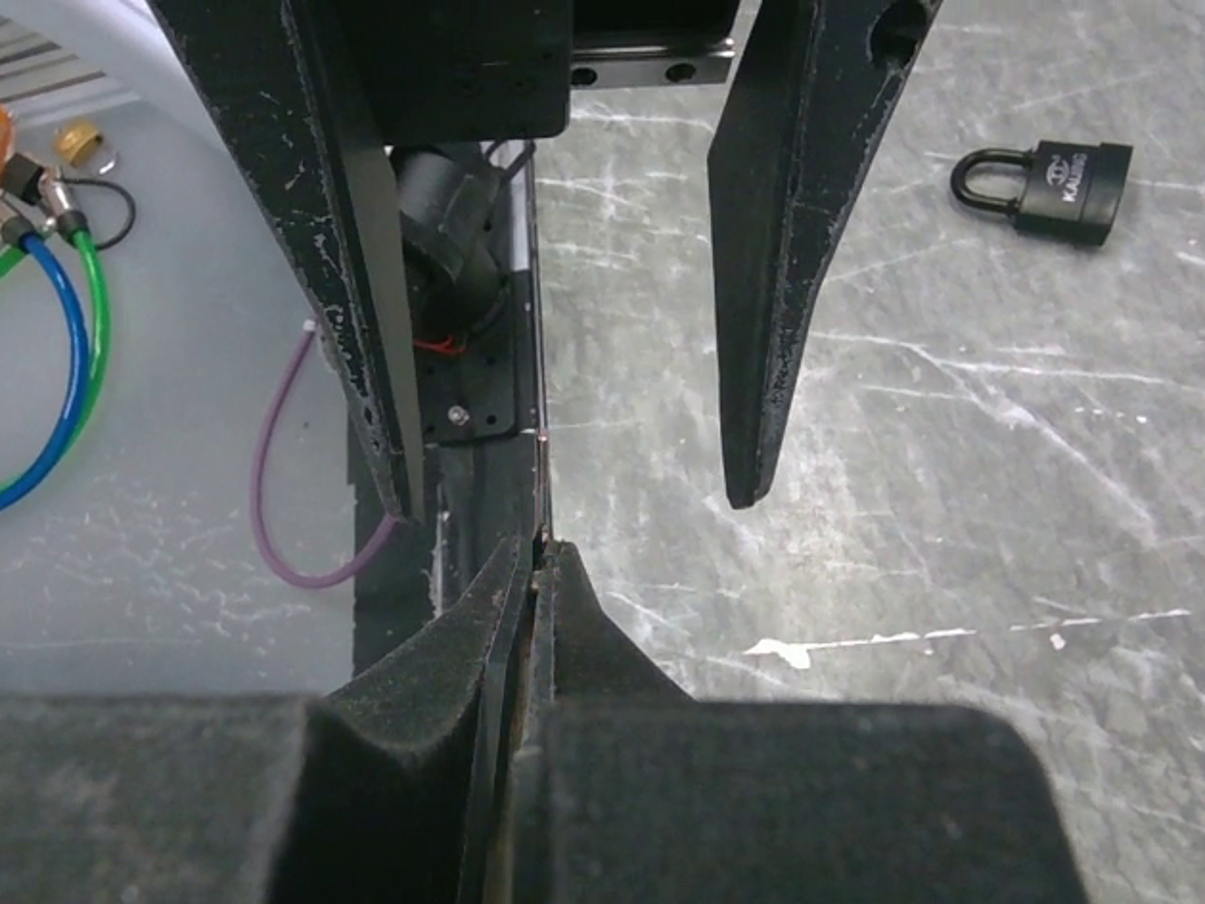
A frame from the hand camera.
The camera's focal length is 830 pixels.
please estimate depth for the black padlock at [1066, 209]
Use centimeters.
Roughly 45.5 cm.
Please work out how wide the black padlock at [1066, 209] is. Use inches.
It's about 2.0 in across.
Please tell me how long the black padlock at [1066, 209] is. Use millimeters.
It comes to about 87 mm.
